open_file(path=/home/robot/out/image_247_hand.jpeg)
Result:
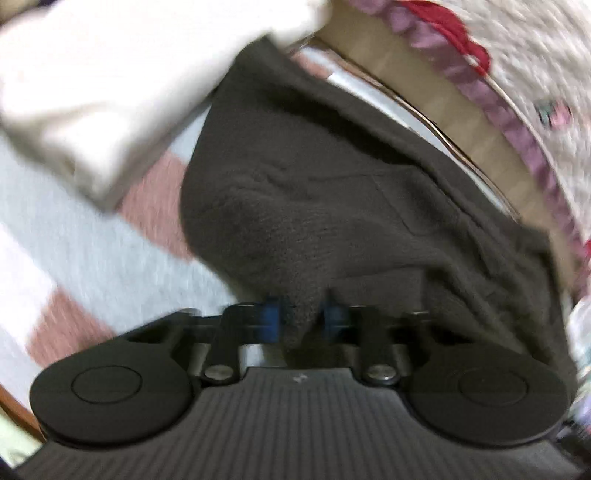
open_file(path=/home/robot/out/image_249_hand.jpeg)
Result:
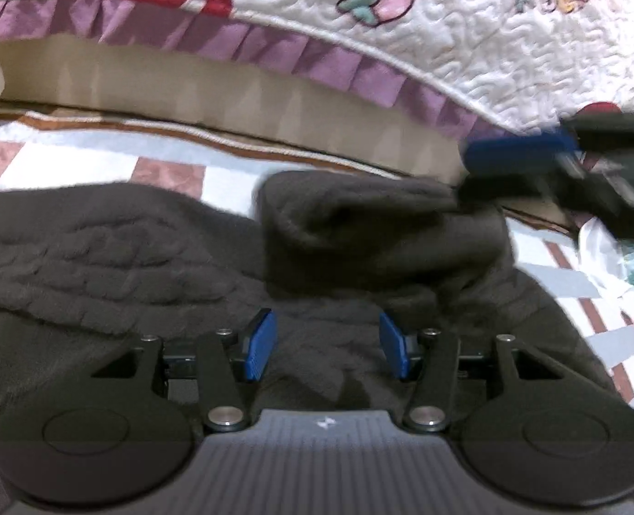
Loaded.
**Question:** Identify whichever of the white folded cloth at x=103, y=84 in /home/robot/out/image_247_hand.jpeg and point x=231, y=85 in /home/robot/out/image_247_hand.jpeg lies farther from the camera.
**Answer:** Point x=231, y=85 in /home/robot/out/image_247_hand.jpeg sits farther back.

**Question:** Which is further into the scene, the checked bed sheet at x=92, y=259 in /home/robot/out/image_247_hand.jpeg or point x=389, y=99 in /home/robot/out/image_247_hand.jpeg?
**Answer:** Point x=389, y=99 in /home/robot/out/image_247_hand.jpeg, I'd say.

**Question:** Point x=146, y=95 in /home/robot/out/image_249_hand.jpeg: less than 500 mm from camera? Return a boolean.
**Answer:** True

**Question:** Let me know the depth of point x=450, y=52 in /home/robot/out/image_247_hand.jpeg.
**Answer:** Estimated at 303 mm.

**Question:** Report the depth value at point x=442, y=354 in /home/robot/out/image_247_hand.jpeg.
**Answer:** Roughly 63 mm.

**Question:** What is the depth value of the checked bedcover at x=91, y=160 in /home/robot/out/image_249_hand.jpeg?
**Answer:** The checked bedcover at x=91, y=160 in /home/robot/out/image_249_hand.jpeg sits about 279 mm away.

